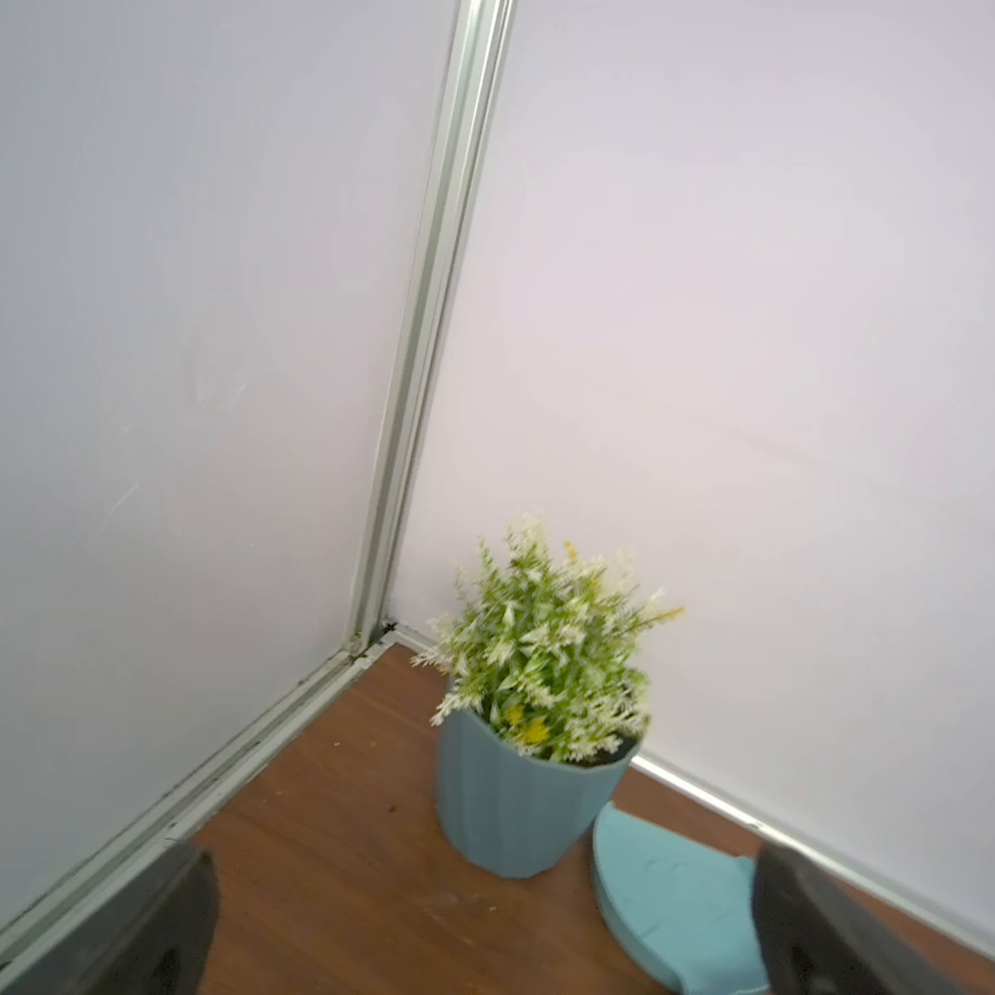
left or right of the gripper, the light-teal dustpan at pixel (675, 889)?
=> right
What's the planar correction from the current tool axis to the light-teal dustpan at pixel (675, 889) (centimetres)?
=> right by 14.7 centimetres / down by 31.4 centimetres
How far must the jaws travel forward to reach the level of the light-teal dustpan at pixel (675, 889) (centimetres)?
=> around 19.1 centimetres
